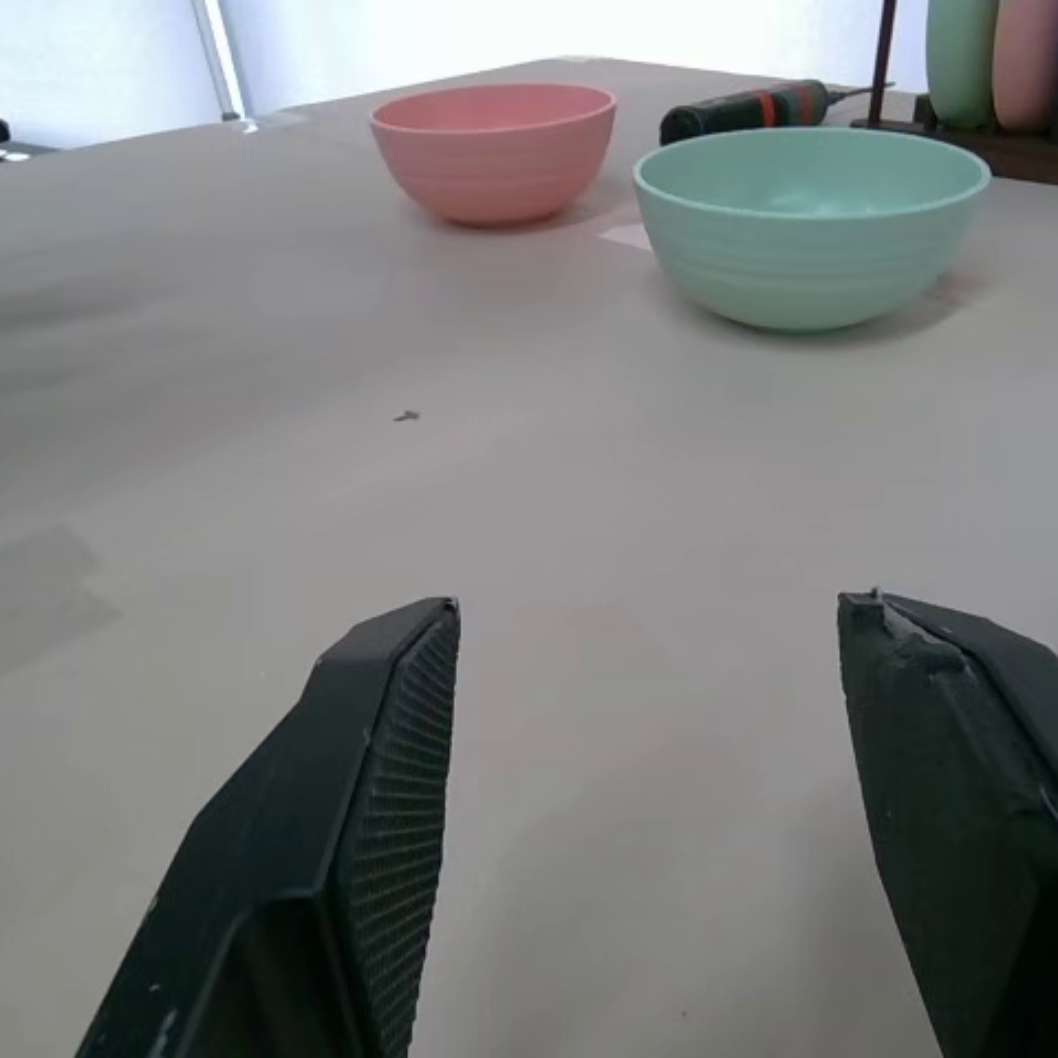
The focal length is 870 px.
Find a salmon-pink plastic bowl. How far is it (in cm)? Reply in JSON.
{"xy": [503, 159], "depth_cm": 41.1}
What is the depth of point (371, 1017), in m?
0.063
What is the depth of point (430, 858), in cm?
8.1
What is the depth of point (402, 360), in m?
0.332
